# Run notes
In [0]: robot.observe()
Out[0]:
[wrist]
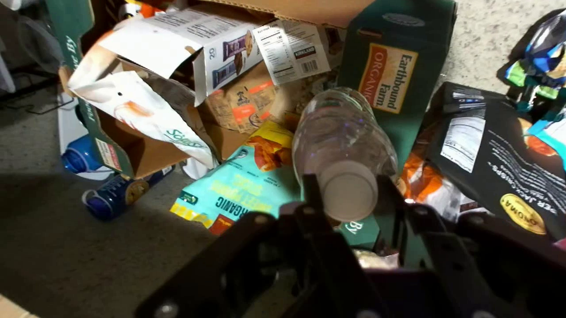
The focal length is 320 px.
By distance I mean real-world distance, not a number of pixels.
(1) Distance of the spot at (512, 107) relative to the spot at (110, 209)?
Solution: ~968 millimeters.
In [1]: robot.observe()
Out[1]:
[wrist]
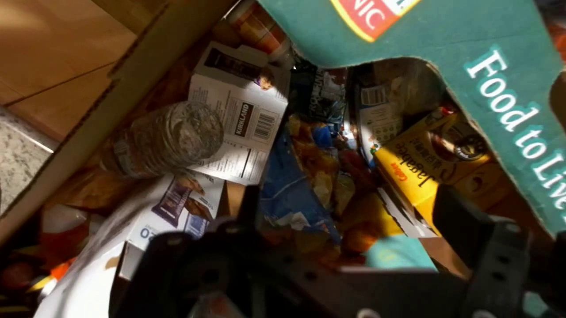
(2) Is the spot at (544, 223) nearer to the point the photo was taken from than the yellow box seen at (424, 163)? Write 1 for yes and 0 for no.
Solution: 1
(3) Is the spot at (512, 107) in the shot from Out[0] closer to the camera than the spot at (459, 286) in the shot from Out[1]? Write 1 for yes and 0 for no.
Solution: 0
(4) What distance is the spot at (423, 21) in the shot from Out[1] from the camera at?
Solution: ~171 millimeters.
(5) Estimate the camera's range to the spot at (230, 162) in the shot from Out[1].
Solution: ~417 millimeters.
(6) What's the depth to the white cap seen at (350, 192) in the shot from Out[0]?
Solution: ~161 millimeters.
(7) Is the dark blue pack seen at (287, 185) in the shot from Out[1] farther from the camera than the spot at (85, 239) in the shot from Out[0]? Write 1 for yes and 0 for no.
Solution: 0
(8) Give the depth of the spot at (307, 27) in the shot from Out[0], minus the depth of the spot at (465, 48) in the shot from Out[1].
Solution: 379 millimeters.
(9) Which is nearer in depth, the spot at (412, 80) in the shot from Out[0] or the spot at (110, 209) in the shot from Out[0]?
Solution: The spot at (412, 80) in the shot from Out[0].
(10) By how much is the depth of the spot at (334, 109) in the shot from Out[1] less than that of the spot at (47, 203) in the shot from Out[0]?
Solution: 535 millimeters.
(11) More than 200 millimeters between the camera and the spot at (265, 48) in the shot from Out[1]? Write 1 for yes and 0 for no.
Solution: 1
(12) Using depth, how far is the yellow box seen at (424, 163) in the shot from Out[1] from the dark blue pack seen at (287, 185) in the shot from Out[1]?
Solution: ~168 millimeters.
